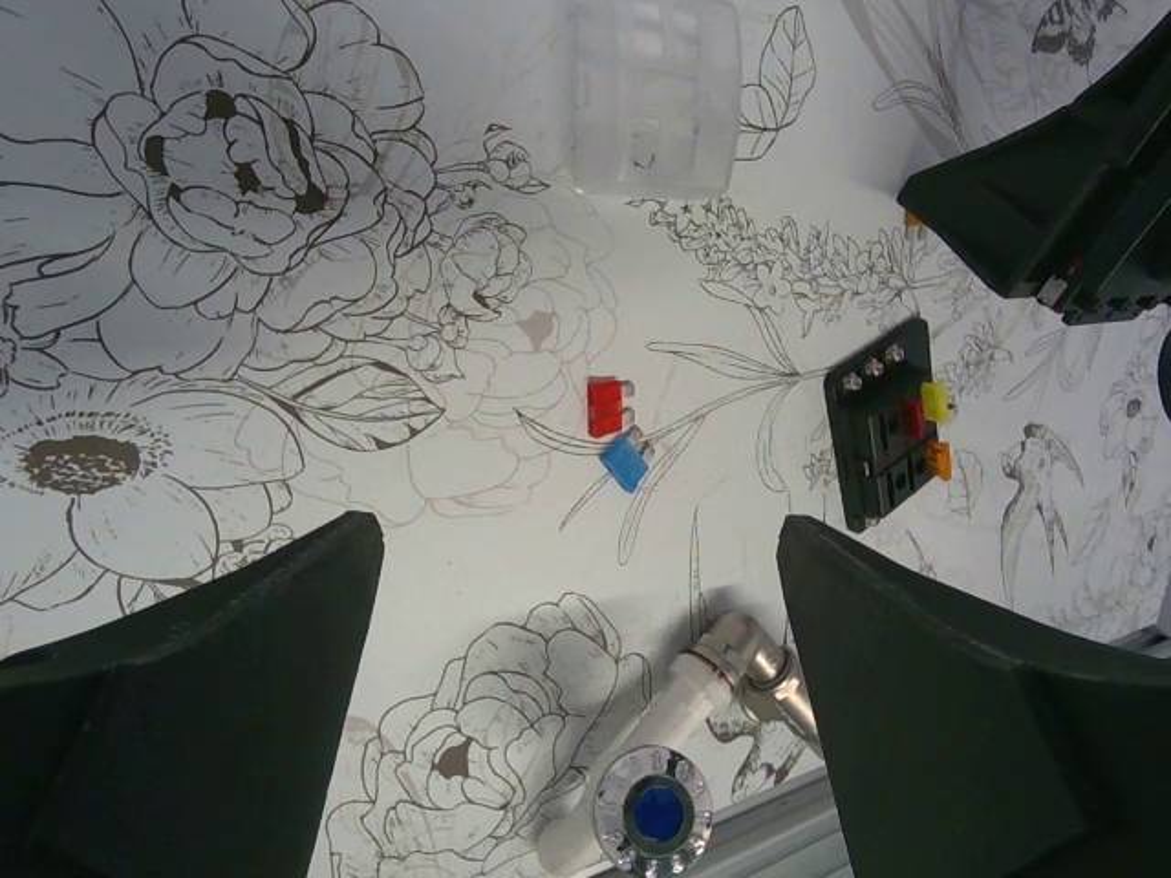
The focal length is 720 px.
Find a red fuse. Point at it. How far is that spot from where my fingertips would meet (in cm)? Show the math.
Where the fingertips would meet: at (556, 527), depth ≈ 15.0 cm
Red fuse: at (608, 416), depth ≈ 25.3 cm
Ahead = object depth − fingertip depth = 25.3 − 15.0 = 10.3 cm
Right of the fingertips ≈ 1.4 cm
Down from the fingertips ≈ -2.7 cm
Distance = √(ahead² + right² + down²) = √(10.3² + 1.4² + (-2.7)²) = 10.7 cm
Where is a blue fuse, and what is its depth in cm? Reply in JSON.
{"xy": [624, 458], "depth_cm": 26.1}
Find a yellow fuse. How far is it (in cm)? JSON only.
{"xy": [937, 410], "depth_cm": 31.9}
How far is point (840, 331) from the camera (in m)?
0.314
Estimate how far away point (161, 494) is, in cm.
18.5
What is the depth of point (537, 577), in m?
0.255
